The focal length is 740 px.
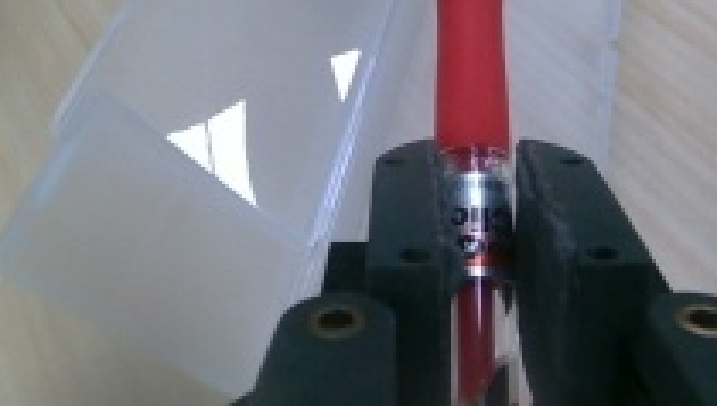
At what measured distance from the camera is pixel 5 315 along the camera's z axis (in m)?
0.239

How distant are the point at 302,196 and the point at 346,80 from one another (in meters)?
0.045

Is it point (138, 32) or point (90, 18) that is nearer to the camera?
point (138, 32)

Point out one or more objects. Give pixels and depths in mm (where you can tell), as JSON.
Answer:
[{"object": "open clear plastic case", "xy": [254, 73]}, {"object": "red pen", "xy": [472, 42], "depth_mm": 109}]

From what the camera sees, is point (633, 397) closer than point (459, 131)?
Yes

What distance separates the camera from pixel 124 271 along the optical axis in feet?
0.519

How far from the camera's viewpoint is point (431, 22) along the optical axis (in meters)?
0.259

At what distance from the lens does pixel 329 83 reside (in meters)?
0.234

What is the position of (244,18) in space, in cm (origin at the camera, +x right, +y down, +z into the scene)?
(-3.3, -5.4, 21.6)

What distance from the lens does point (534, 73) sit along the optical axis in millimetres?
237

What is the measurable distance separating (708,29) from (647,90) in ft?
0.106

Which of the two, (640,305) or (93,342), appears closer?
(640,305)

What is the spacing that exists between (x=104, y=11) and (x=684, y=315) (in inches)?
11.36

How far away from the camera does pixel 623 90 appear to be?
22.4 cm

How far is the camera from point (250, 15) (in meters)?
0.218

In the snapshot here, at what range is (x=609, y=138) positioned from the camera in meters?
0.217

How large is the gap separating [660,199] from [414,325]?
0.151 m

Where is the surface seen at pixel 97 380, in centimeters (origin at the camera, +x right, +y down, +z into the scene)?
(-7.3, 5.0, 21.9)
